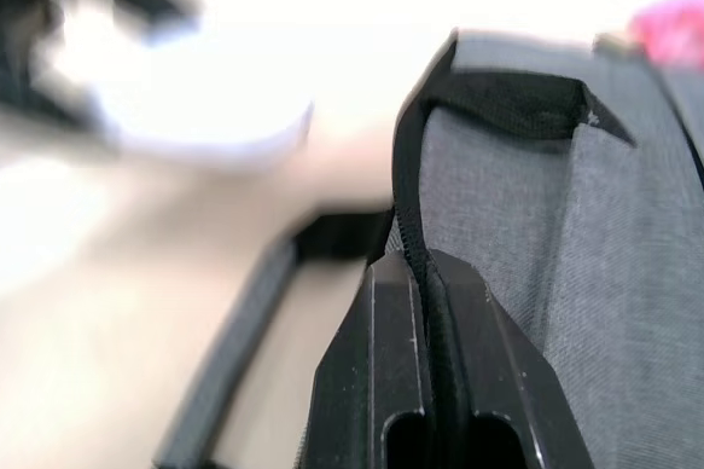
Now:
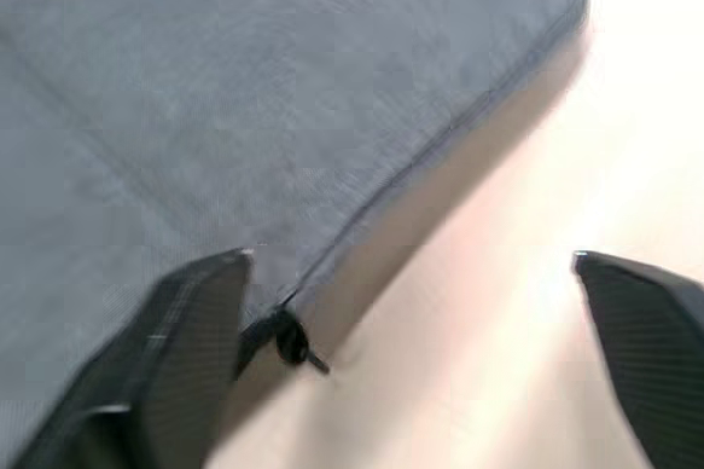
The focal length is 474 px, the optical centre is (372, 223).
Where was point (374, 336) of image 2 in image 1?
out of view
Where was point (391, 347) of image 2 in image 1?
out of view
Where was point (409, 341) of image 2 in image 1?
out of view
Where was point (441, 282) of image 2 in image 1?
out of view
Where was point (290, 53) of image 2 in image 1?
out of view
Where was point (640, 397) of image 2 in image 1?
on the gripper
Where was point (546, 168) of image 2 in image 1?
out of view
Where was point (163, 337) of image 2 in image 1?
on the gripper
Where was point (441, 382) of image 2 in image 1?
out of view
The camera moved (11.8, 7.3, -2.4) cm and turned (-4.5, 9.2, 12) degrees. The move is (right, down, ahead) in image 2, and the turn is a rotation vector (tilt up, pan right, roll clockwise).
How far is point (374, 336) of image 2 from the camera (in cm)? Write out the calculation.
Same point in image 1: out of view, so can't triangulate
Depth ≈ 13.4 cm
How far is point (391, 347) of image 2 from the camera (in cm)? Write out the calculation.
Same point in image 1: out of view, so can't triangulate
Depth ≈ 13.2 cm
